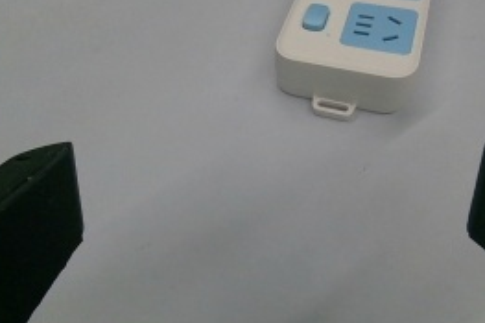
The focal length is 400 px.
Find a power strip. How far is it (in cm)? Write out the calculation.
Pixel: (353, 34)
Opposite edges: (292, 7), (423, 30)
Size in the image = √((423 − 292)² + (30 − 7)²) = 133 px
Actual size ≈ 6.9 cm
Depth = focal length × actual size ÷ size in the image = 400 × 6.9 ÷ 133 = 20.8 cm
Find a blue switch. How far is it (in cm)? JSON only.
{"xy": [318, 13], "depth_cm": 21.2}
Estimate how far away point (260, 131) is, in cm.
21.2
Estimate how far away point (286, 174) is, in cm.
19.6
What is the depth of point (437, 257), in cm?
16.7
